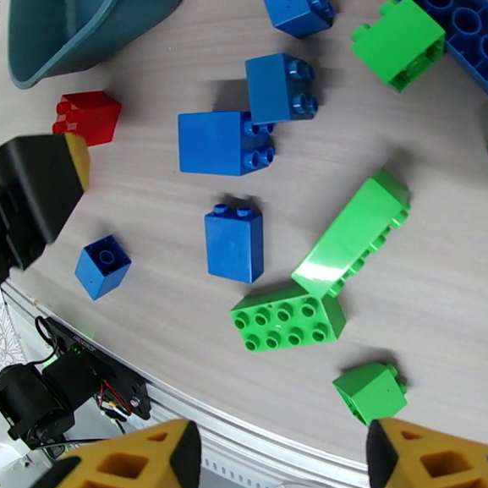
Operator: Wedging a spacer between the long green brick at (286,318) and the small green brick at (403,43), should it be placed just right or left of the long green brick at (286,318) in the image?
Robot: right
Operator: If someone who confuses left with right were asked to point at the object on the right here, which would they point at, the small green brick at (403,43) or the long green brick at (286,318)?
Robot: the long green brick
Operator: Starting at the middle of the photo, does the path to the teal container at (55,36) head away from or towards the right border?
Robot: away from
